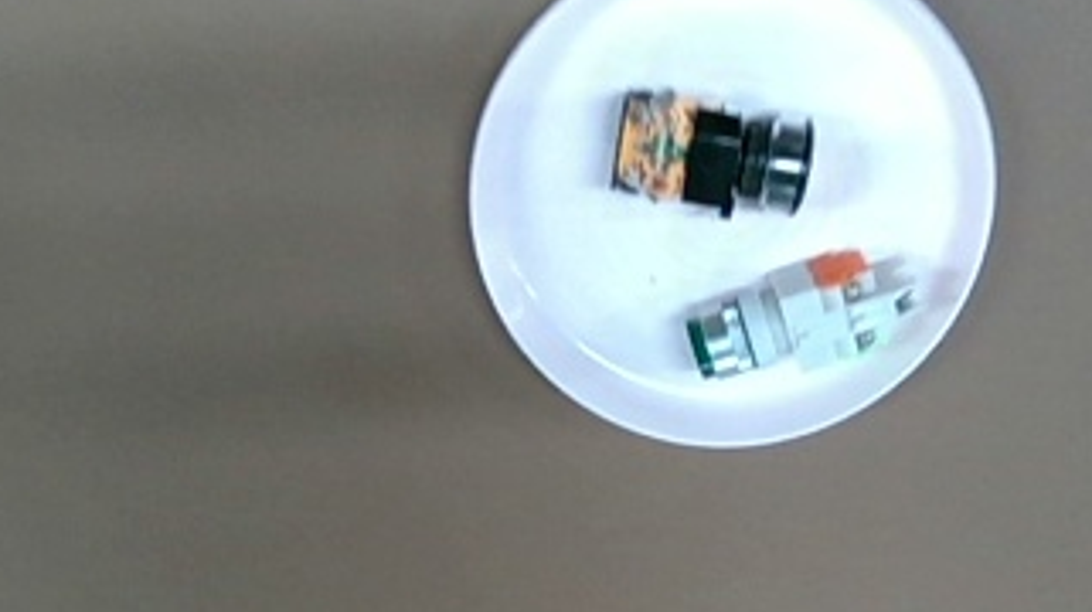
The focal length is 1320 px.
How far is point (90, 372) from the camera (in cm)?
51.1
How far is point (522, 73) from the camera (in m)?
0.461
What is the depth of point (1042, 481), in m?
0.520
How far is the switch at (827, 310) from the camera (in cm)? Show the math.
Actual size ≈ 8.7 cm
Endpoints: (693, 351), (925, 282)
Size in the image = √((925 - 693)² + (351 - 282)²) = 242 px
Depth = focal length × actual size / size in the image = 1320 × 8.7 / 242 = 47.5 cm
